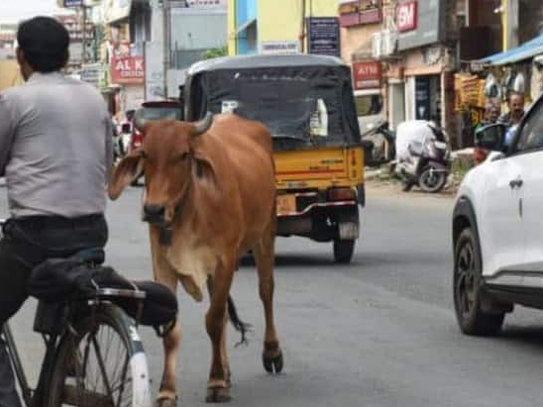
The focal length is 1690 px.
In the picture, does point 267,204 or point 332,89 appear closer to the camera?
point 267,204

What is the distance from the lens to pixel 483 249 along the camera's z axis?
40.6ft

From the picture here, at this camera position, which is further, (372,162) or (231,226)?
(372,162)

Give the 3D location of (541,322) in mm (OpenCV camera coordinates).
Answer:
(2201, 969, 13752)

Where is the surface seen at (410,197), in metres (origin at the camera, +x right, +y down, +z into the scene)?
(3.00, -0.13, 36.36)

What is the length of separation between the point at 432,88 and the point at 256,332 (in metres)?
37.3

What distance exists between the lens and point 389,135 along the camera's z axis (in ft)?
150

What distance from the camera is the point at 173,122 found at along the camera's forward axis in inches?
368

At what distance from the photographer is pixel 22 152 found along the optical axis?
6.66 metres

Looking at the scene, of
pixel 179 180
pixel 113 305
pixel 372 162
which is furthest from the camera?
pixel 372 162

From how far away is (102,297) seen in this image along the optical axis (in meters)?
6.33

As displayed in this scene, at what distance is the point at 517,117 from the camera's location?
30143mm

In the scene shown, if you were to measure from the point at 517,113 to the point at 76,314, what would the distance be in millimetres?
24215

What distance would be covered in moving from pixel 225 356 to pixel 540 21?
30800mm

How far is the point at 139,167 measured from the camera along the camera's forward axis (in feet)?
30.0

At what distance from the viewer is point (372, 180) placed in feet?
145

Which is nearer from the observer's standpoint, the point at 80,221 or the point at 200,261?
the point at 80,221

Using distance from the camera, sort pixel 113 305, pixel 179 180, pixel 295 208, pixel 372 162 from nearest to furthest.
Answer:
pixel 113 305 → pixel 179 180 → pixel 295 208 → pixel 372 162

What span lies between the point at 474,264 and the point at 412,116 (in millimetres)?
39125

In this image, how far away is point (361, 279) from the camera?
17.8m

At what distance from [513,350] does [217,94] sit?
911cm

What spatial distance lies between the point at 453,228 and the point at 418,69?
3746 cm

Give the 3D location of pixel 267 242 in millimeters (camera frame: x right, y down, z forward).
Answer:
(-29, 256, 11154)
